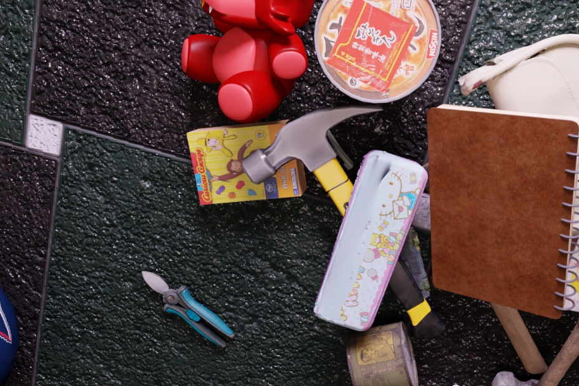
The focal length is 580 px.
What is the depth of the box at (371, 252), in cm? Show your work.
Edges: (399, 156), (339, 325)
Physical size parallel to the image plane ≈ 20.7 cm
Apparent size = √((399 - 339)² + (325 - 156)²) = 179 px
Distance = focal length · physical size / apparent size = 580 · 20.7 / 179 = 67.1 cm
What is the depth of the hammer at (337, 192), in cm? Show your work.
Edges: (349, 106), (417, 336)
Physical size parallel to the image plane ≈ 28.9 cm
Apparent size = √((417 - 349)² + (336 - 106)²) = 240 px
Distance = focal length · physical size / apparent size = 580 · 28.9 / 240 = 69.8 cm
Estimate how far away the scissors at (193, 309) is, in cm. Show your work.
Edges: (143, 270), (226, 346)
Physical size parallel to the image plane ≈ 15.2 cm
Apparent size = √((226 - 143)² + (346 - 270)²) = 113 px
Distance = focal length · physical size / apparent size = 580 · 15.2 / 113 = 78.0 cm
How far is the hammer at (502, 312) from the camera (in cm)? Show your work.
Edges: (418, 207), (545, 370)
Physical size parallel to the image plane ≈ 26.1 cm
Apparent size = √((545 - 418)² + (370 - 207)²) = 207 px
Distance = focal length · physical size / apparent size = 580 · 26.1 / 207 = 73.1 cm
